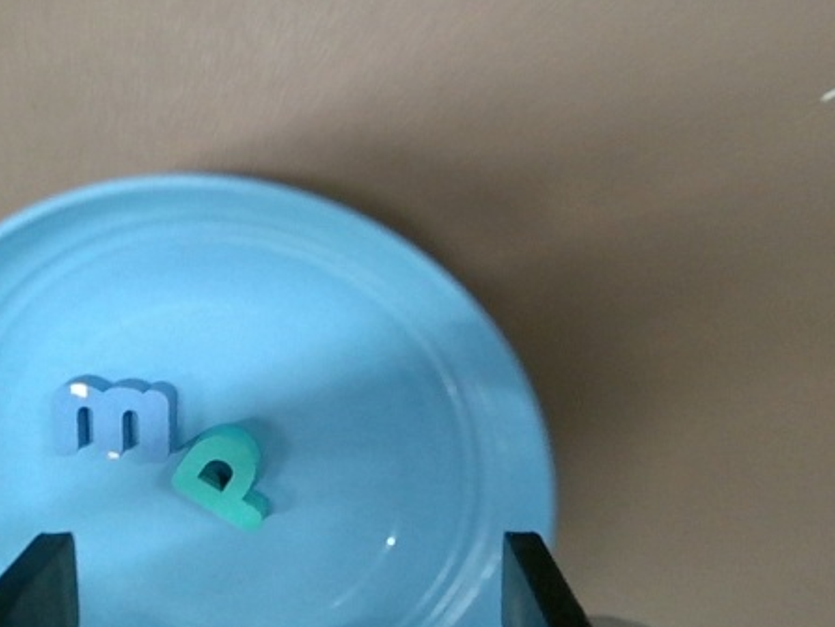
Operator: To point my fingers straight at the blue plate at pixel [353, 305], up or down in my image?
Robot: up
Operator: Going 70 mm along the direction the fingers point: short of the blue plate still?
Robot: no
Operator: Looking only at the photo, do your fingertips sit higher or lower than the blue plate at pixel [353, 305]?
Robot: lower
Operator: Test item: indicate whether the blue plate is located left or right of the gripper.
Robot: right
